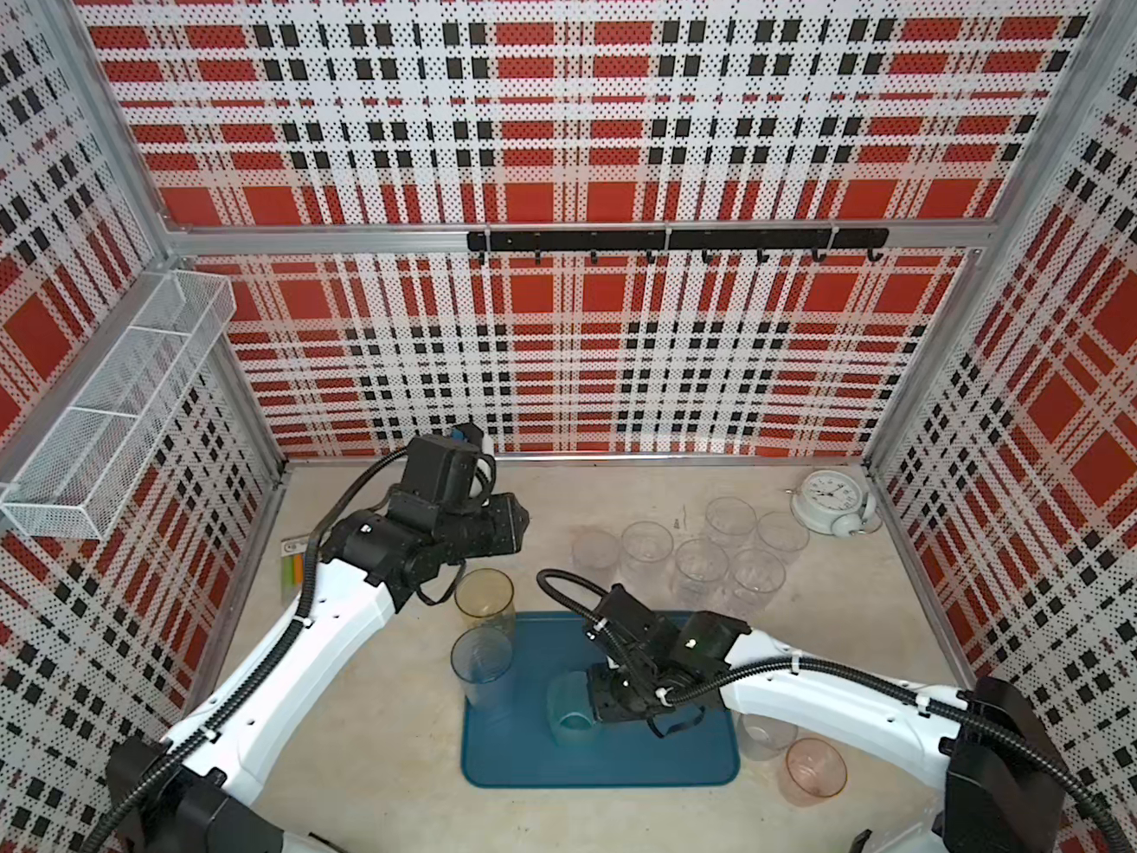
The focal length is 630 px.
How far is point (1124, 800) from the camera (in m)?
0.743
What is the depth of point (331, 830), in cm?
82.1
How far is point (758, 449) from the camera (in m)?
1.263
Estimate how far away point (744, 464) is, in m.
1.264
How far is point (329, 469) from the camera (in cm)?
126.5
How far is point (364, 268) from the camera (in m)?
0.968
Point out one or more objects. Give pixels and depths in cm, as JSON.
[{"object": "blue grey frosted cup", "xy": [497, 690], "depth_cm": 88.9}, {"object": "pink tinted glass", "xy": [812, 772], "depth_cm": 85.5}, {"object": "white wire mesh basket", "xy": [77, 485], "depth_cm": 69.3}, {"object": "clear glass", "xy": [729, 518], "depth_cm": 110.8}, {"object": "black hook rail", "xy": [820, 239], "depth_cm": 89.9}, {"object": "white alarm clock", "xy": [831, 501], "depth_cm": 110.8}]
